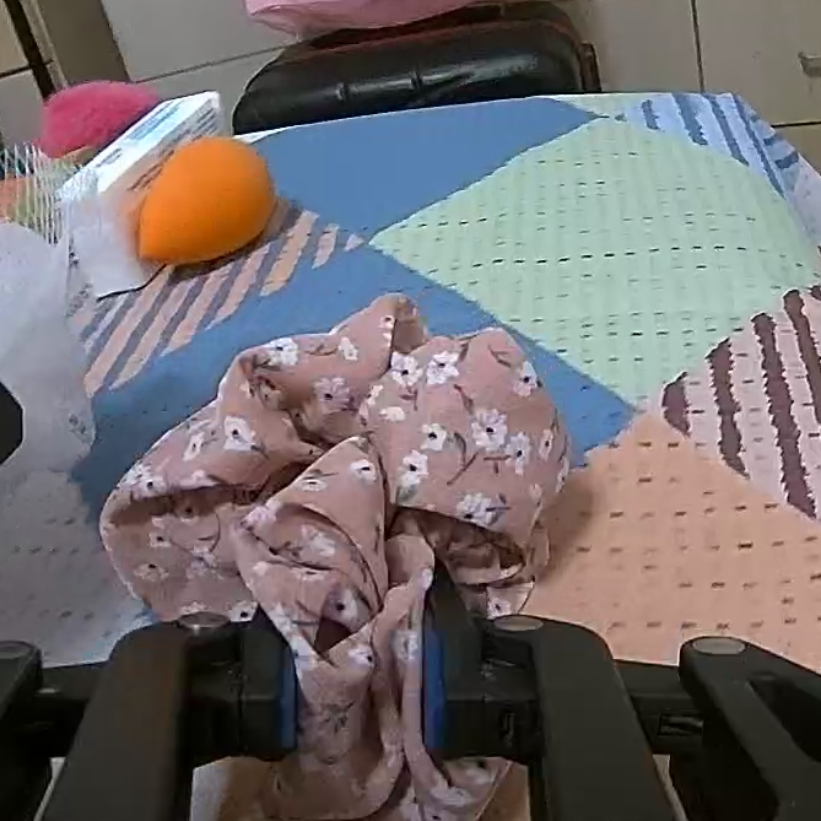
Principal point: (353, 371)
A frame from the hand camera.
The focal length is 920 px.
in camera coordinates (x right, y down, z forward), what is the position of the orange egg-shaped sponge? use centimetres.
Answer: (-4.9, -5.9, 29.8)
